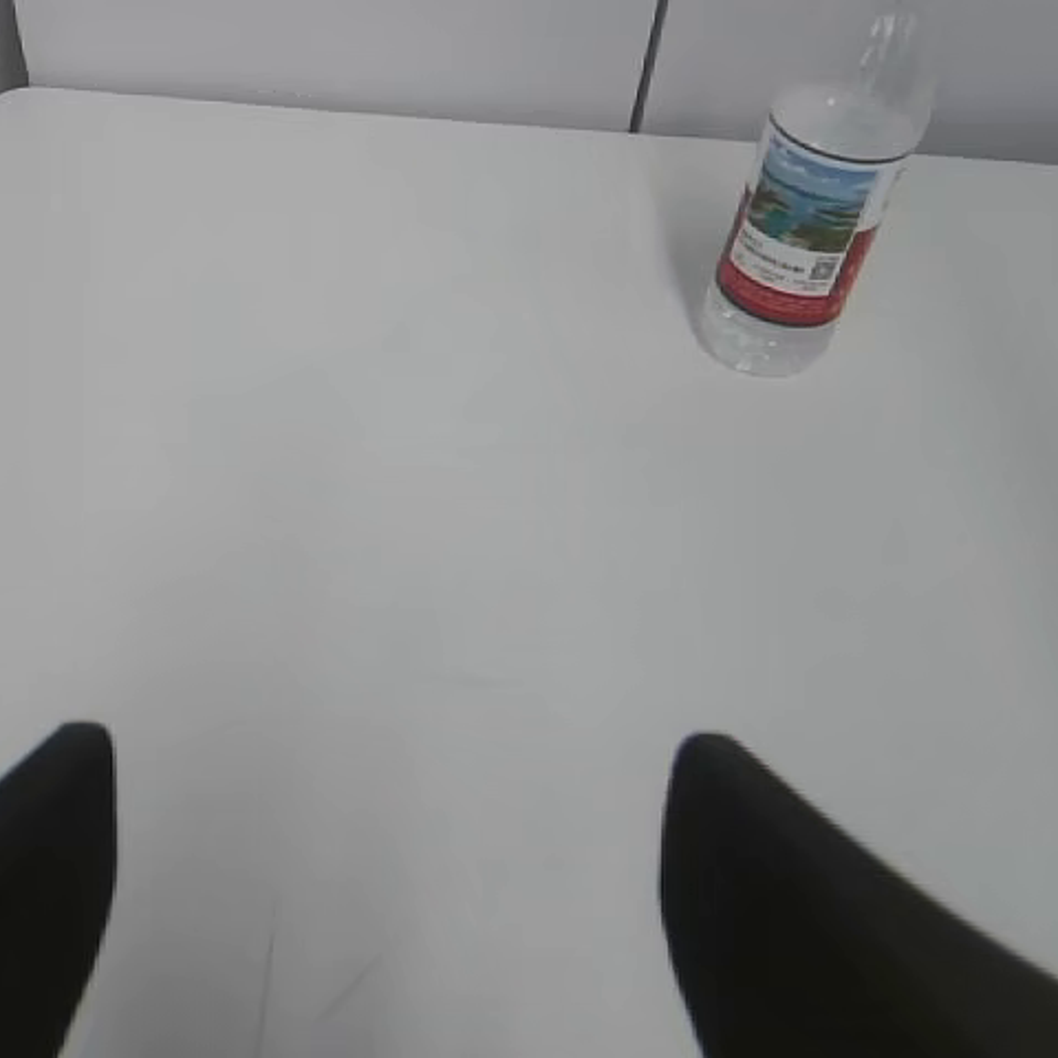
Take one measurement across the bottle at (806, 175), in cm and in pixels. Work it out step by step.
Physical span ≈ 5.7 cm
Edges: (759, 154), (882, 209)
Span in pixels = √((882 - 759)² + (209 - 154)²) = 135 px
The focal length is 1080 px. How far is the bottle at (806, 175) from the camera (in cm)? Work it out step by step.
Distance = focal length · physical span / span in pixels = 1080 · 5.7 / 135 = 45.6 cm
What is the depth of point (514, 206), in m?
0.63
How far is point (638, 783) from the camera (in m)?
0.38
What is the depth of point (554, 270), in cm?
59.1
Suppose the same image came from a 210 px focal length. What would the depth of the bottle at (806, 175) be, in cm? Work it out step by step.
Distance = focal length · physical span / span in pixels = 210 · 5.7 / 135 = 8.9 cm
